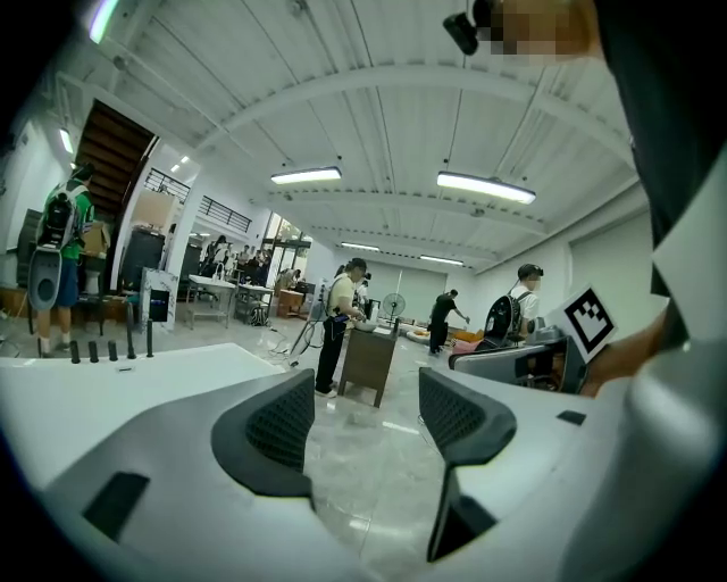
Depth of the surface at (392,337) from the viewer? 176 centimetres.
Which is farther out, the surface at (287,299) or the surface at (249,159)? The surface at (287,299).
If I'm looking through this camera, how far away is the surface at (412,273)? 472 centimetres.
Need to know if the surface at (450,160) is further from the camera than the surface at (257,312). Reply YES or NO. NO.
Guess how far the surface at (264,189) is from the lens. 314 centimetres.
how far apart the surface at (287,299) and the surface at (249,159) 351 centimetres.
